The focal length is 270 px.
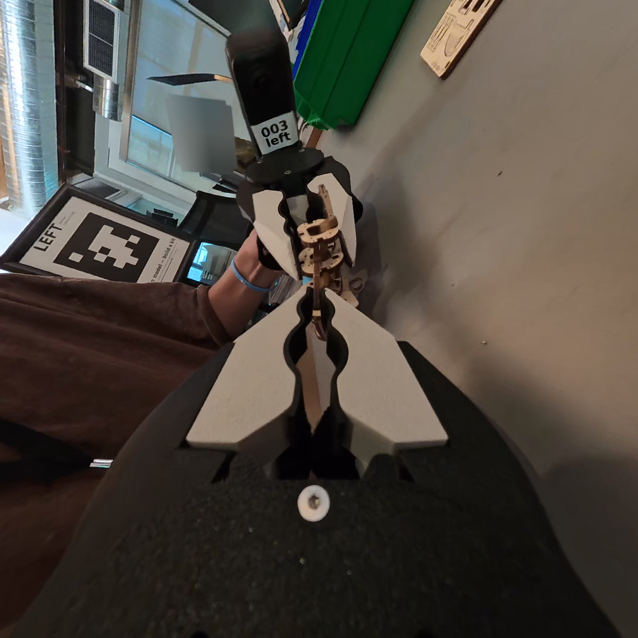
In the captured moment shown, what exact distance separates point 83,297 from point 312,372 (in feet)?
1.122

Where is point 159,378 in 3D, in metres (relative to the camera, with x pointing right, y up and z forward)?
(-0.195, -0.073, 0.327)

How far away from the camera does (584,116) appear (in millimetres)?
107

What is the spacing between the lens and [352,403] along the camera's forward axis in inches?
2.88

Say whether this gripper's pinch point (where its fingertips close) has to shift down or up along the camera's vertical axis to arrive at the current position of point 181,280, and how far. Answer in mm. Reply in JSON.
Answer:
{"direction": "up", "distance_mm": 82}

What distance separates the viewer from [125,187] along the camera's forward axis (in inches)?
172.05

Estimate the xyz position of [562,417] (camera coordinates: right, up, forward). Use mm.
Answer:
(77, -31, 84)

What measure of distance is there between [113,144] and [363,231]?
563.2 centimetres

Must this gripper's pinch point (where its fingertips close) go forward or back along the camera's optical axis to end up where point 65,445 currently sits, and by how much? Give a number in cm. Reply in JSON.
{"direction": "forward", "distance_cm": 9.0}

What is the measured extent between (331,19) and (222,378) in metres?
0.470

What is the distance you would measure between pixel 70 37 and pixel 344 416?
5.240m

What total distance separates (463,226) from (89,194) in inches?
32.69

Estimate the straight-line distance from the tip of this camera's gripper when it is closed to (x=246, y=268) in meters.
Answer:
0.223

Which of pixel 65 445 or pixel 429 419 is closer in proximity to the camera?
pixel 429 419

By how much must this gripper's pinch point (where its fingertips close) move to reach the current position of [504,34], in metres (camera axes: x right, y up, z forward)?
(0.117, 0.163, 0.015)

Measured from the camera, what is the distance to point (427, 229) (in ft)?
0.575

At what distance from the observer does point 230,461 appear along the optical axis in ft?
0.199

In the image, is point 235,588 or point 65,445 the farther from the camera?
point 65,445

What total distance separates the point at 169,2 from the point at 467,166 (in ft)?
18.133

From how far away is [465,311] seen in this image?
129mm

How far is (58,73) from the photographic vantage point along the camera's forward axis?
2.895 meters

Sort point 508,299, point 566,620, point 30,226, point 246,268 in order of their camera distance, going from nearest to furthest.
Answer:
1. point 566,620
2. point 508,299
3. point 246,268
4. point 30,226

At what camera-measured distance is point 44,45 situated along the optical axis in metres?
2.288

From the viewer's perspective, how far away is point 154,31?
3572 mm

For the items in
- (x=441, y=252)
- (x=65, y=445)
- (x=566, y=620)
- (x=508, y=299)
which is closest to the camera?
(x=566, y=620)

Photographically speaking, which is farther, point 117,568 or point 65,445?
point 65,445

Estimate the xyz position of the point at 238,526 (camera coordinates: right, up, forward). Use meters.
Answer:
(-0.014, -0.036, 0.047)
